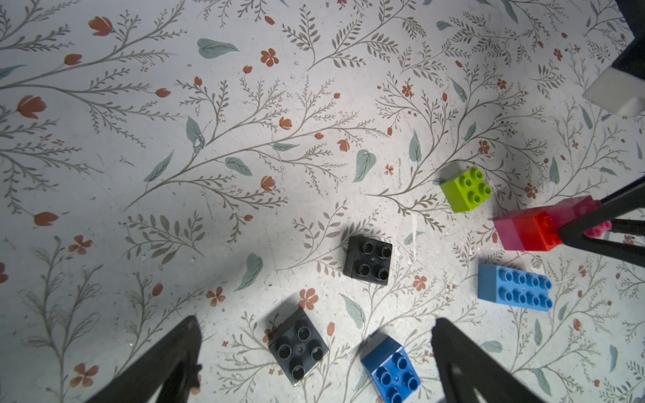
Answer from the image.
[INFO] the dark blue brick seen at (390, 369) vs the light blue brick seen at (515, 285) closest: the dark blue brick
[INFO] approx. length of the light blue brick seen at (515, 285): 6.9 centimeters
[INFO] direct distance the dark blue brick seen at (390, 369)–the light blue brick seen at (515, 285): 14.3 centimeters
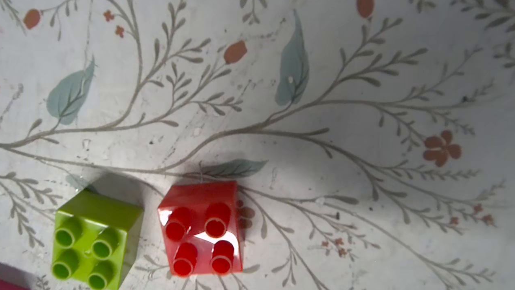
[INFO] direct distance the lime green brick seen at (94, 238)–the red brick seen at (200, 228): 4.7 centimeters
